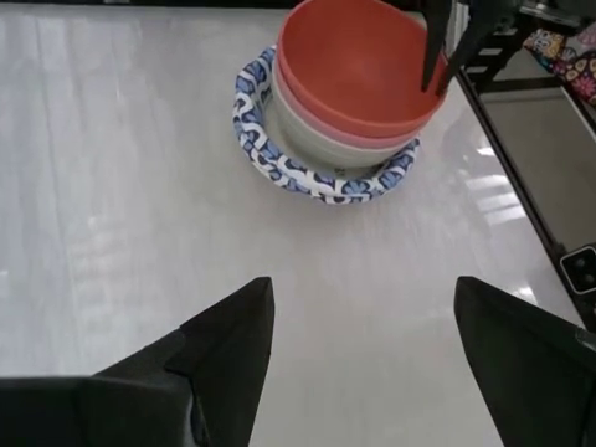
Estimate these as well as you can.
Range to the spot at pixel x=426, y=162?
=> I'd say 18.5 inches.
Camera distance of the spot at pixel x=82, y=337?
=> Looks like 12.2 inches.
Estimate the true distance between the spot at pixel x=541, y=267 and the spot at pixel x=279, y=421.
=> Approximately 13.1 inches.
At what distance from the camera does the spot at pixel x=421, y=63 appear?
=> About 14.3 inches from the camera.
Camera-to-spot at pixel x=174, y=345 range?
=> Approximately 2.8 inches.
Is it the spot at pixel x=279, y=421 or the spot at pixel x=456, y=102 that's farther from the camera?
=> Farther: the spot at pixel x=456, y=102
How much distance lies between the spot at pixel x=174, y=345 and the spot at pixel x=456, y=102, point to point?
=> About 21.6 inches.
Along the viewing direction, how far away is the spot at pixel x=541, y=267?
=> 17.1 inches.
